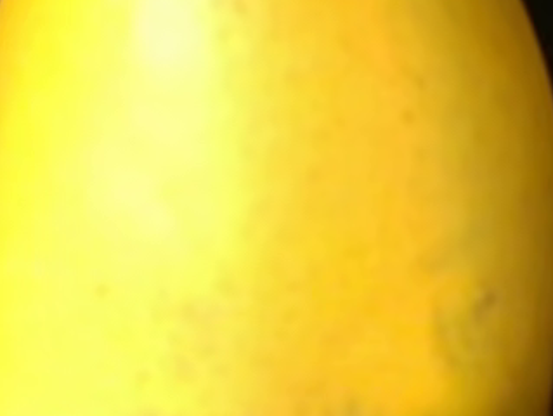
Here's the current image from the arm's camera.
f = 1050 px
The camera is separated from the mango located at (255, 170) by 7.3 centimetres.
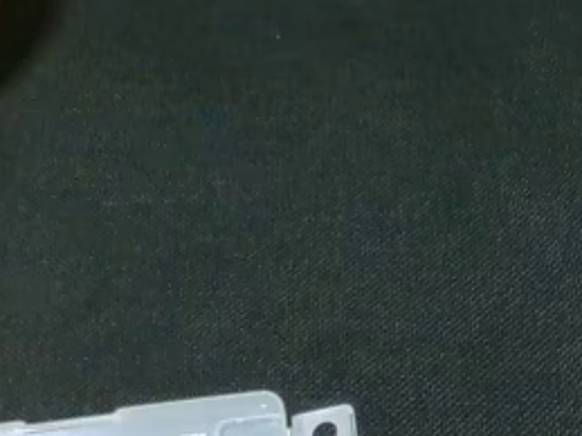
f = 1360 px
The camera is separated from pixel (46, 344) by 45.1 centimetres.
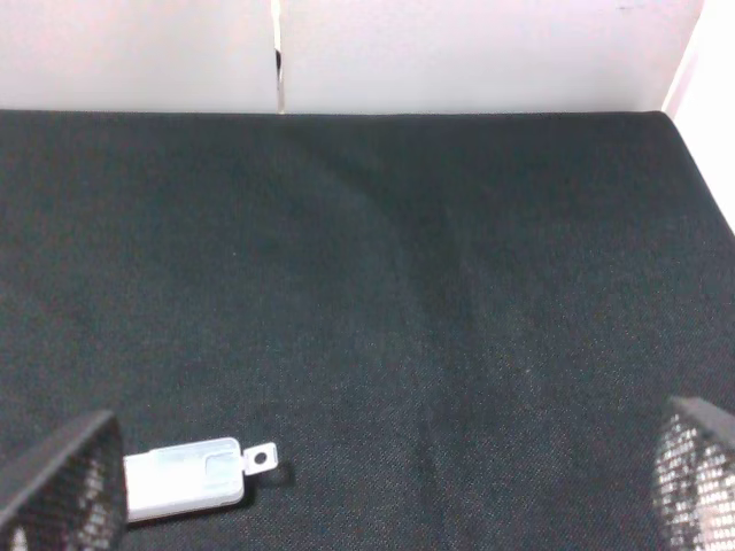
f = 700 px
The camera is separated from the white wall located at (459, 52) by 65.0 centimetres.
